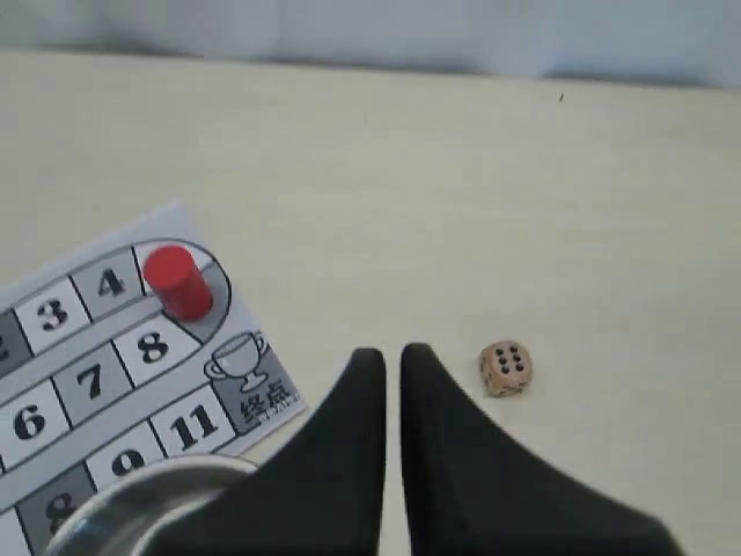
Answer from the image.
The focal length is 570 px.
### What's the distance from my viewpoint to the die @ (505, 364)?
39.1 centimetres.

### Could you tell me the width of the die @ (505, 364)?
3.4 centimetres.

